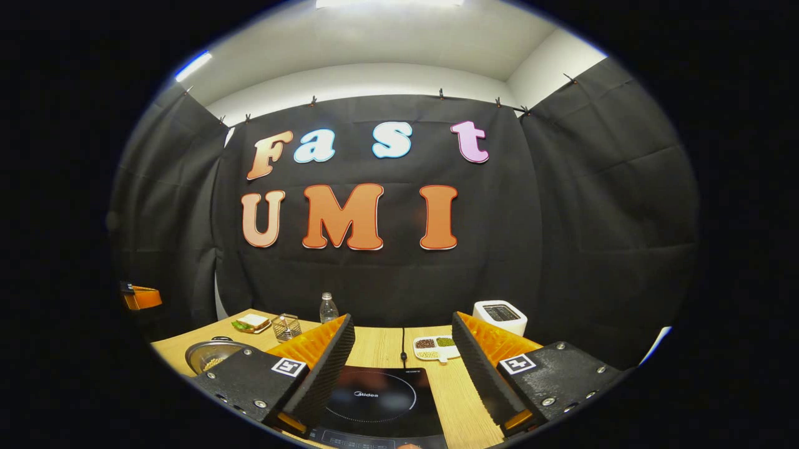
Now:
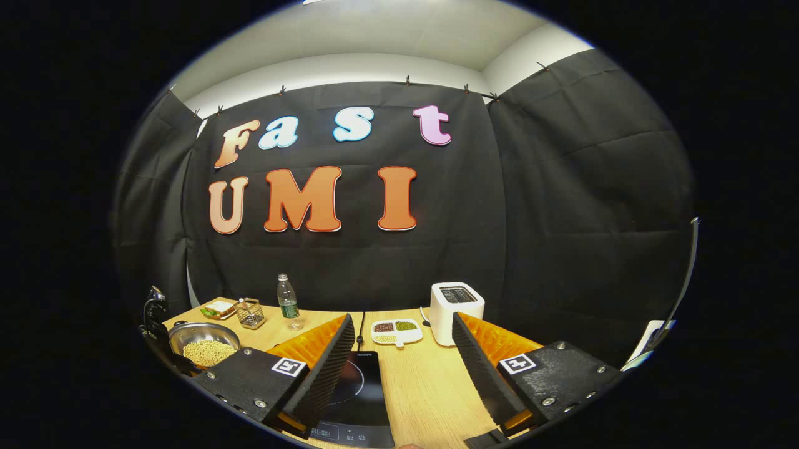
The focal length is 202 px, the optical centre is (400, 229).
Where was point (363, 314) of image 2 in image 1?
[403, 330]
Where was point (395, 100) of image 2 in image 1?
[431, 115]
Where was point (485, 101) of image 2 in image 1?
[517, 115]
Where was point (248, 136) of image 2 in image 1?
[281, 148]
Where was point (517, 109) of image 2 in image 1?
[550, 124]
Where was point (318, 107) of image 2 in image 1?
[353, 121]
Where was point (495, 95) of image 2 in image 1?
[526, 108]
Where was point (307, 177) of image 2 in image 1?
[348, 194]
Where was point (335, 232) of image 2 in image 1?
[377, 251]
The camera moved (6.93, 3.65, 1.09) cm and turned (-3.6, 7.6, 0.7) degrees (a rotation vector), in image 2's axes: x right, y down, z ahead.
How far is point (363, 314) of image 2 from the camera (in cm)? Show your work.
In image 1: (403, 330)
Lens distortion: too large to triangulate
Estimated depth ≈ 72.5 cm
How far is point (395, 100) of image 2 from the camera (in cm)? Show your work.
In image 1: (431, 115)
Lens distortion: too large to triangulate
Estimated depth ≈ 91.0 cm
